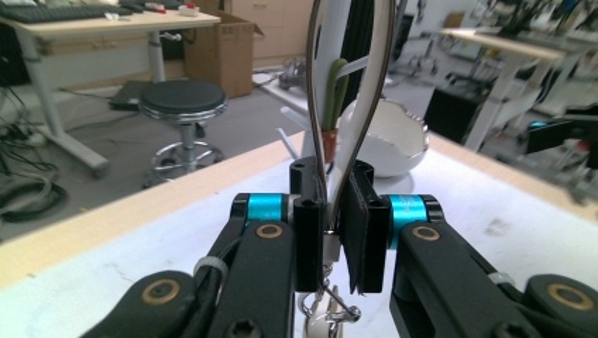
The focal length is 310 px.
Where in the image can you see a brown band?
(325, 141)

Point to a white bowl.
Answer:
(394,138)

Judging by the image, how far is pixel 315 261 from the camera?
3.32 inches

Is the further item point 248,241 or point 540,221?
point 540,221

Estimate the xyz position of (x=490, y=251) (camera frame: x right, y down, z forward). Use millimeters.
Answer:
(241, 104, 384)

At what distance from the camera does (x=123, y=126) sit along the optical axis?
175.3 centimetres

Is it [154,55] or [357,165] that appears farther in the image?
[154,55]

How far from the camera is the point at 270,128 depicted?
76.76 inches

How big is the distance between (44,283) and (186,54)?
238.9 cm

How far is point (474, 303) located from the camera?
0.168ft

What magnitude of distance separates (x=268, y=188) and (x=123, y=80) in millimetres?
2259

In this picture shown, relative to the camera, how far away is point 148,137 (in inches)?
66.18

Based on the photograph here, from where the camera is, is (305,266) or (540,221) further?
(540,221)

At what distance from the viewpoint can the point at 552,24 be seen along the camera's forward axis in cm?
184.6

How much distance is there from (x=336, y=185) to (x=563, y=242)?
0.485 meters

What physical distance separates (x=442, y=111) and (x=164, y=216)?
6.791ft

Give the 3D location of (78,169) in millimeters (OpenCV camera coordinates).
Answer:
(-1002, 3, 1377)

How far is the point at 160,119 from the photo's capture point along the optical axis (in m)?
1.046

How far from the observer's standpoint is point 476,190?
1.633 feet

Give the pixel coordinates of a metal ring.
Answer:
(337, 303)

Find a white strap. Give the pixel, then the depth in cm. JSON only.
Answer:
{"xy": [374, 90], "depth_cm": 8.2}
